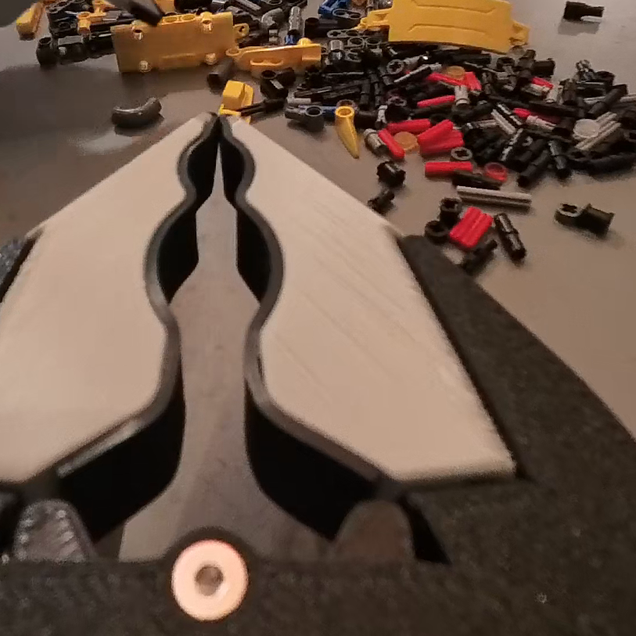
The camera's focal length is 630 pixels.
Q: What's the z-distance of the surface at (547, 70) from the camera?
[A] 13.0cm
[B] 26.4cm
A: [B]
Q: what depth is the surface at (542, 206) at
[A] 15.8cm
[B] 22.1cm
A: [B]
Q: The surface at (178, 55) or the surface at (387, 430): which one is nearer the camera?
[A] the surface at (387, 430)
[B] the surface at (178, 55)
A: [A]
